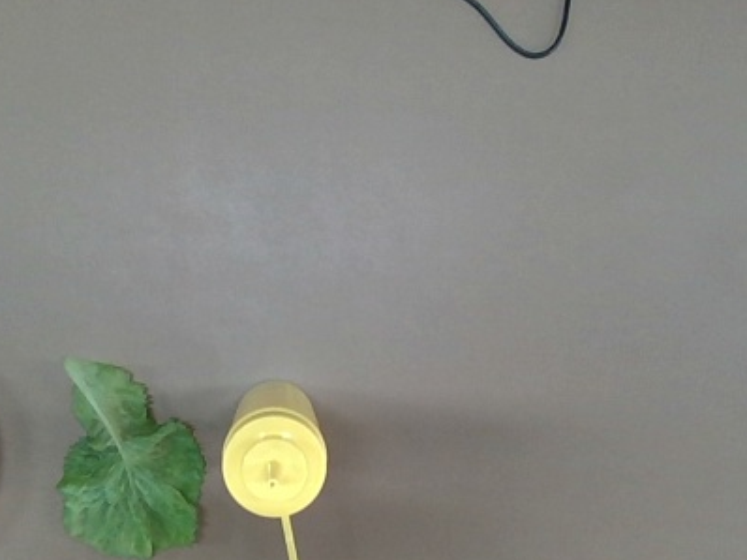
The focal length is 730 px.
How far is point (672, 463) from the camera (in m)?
0.588
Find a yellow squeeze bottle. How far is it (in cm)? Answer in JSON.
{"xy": [276, 457], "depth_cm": 41.1}
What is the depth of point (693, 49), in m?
0.568
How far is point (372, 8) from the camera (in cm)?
56.7
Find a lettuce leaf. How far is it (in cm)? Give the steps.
Pixel: (130, 485)
Opposite edges: (127, 556), (138, 381)
Size in the image = √((138 - 127)² + (556 - 381)²) = 175 px
Physical size ≈ 13.9 cm
Distance from the camera = focal length × physical size / size in the image = 730 × 13.9 / 175 = 58.0 cm
